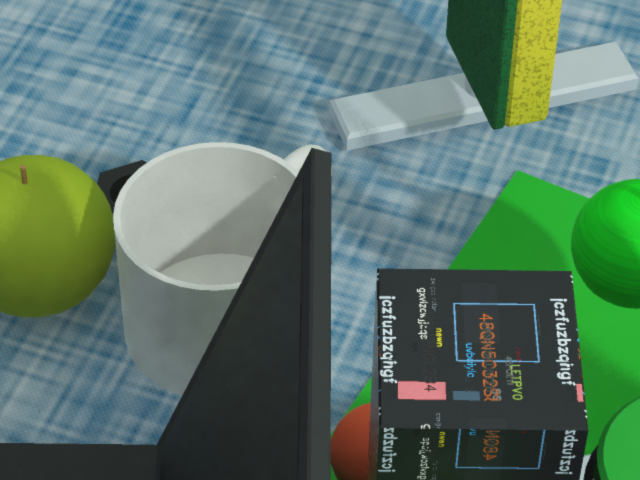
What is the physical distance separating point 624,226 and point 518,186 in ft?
0.524

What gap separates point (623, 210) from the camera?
0.836 meters

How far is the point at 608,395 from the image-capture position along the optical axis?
898 mm

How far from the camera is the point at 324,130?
1018 mm

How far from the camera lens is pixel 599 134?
1.018 meters

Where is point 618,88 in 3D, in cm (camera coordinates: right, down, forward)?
(15.6, -7.9, 103.1)

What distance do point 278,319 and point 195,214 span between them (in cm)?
22.7

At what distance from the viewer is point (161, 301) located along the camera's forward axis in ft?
2.805

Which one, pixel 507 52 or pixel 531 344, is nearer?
pixel 531 344

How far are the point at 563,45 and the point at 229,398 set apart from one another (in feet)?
1.280

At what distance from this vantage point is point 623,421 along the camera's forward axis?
704 millimetres

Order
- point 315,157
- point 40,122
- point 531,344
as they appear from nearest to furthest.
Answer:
1. point 531,344
2. point 315,157
3. point 40,122

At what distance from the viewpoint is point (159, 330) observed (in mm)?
871

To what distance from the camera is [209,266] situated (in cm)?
94.7

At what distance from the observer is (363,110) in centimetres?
100.8

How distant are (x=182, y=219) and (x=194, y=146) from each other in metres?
0.045

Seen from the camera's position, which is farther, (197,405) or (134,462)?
(134,462)

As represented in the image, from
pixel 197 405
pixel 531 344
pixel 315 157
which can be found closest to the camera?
pixel 531 344

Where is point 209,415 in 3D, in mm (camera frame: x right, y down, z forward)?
(-44, 69, 778)

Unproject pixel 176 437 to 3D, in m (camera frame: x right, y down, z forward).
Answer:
(-0.060, 0.083, 0.827)

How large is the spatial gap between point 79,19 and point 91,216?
21.3 centimetres

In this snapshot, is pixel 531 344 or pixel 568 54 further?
pixel 568 54

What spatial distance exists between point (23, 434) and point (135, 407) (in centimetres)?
5.2
